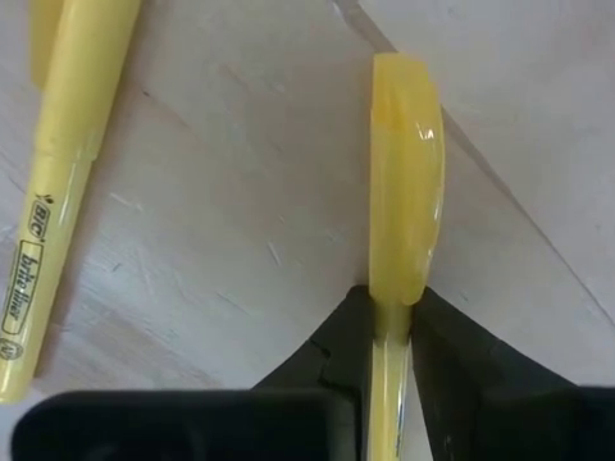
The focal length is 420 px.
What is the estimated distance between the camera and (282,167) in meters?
0.085

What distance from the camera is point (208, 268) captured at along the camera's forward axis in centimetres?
9.6

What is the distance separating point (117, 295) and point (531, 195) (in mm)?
95

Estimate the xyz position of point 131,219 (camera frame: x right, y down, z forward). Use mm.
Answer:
(-37, -2, 91)

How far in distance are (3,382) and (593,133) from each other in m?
0.141

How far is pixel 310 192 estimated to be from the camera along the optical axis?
8.7cm

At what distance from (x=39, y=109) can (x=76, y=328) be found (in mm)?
51

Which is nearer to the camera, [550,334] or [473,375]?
[473,375]

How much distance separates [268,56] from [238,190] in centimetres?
2.7

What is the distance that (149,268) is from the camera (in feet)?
0.315

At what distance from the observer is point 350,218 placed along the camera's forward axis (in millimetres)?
90

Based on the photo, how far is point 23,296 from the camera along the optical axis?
0.092 meters

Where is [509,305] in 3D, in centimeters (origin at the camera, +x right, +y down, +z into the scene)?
(5.0, 1.8, 9.8)

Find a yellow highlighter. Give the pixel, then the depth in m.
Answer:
(45, 218), 0.083 m

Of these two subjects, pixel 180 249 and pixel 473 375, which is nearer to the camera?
pixel 473 375

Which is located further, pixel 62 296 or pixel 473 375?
pixel 62 296

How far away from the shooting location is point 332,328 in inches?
3.14

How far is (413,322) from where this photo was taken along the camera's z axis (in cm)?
9.0
